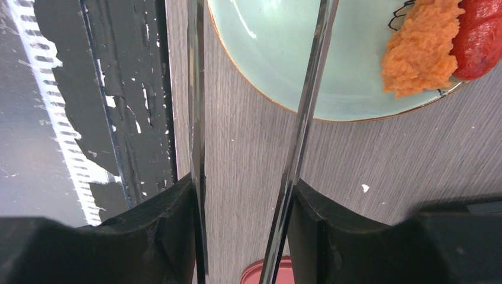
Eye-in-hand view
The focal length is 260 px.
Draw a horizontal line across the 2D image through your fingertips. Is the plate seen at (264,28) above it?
yes

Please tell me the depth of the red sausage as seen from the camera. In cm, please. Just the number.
14.1

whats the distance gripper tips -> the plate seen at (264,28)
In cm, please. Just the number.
10.6

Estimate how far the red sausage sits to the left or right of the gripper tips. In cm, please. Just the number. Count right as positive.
13.1

